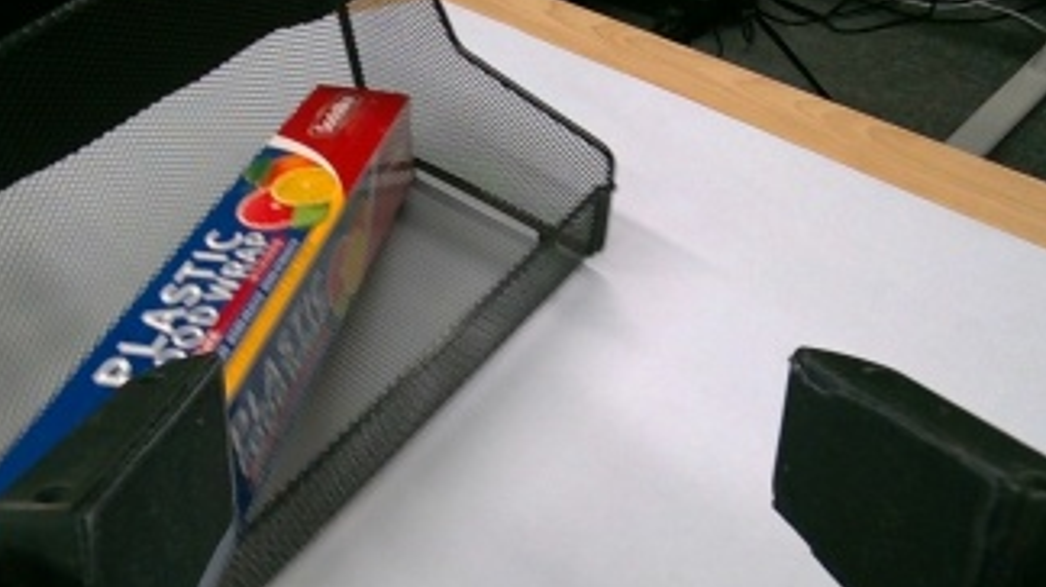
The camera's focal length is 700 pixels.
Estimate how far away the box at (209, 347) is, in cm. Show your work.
Actual span: about 6.8 cm
Edge pixels: (144, 292), (290, 415)
Span in the image = sqrt((290 - 144)^2 + (415 - 292)^2) = 191 px
Depth = focal length * actual span / span in the image = 700 * 6.8 / 191 = 24.9 cm
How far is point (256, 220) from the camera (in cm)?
27.7
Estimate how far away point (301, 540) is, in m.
0.29
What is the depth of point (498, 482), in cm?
30.7
